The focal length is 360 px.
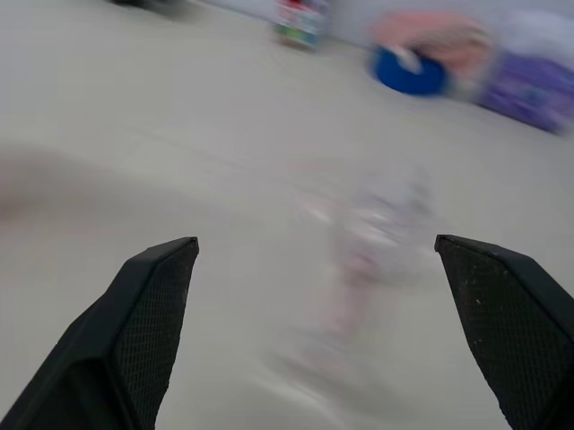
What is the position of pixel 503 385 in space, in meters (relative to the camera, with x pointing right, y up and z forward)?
(0.046, -0.035, 0.072)

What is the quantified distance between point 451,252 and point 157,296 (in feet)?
0.249

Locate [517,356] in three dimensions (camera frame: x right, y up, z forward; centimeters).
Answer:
(4.6, -2.8, 6.9)

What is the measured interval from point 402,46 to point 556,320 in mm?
517

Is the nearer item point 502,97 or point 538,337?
point 538,337

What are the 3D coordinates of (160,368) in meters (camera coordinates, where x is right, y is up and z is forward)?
(-0.025, -0.032, 0.073)

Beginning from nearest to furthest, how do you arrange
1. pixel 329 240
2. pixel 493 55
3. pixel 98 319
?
pixel 98 319 → pixel 329 240 → pixel 493 55

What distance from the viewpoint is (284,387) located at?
17.3cm

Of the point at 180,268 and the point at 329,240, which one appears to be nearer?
the point at 180,268

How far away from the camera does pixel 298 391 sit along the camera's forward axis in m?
0.174

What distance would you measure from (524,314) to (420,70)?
19.69 inches

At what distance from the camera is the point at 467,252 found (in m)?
0.088

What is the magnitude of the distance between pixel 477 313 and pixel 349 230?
0.202 metres

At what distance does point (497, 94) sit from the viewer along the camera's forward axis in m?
0.507

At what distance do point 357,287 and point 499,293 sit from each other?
0.165 metres

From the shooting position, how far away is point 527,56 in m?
0.494

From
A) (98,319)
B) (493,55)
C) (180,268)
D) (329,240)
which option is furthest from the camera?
(493,55)

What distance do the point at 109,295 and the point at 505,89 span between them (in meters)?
0.590

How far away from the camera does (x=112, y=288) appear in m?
0.068

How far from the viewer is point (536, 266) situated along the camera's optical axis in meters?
0.074

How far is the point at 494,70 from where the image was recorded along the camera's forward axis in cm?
49.5

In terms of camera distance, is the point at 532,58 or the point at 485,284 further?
the point at 532,58

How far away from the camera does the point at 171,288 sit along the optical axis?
0.082 meters
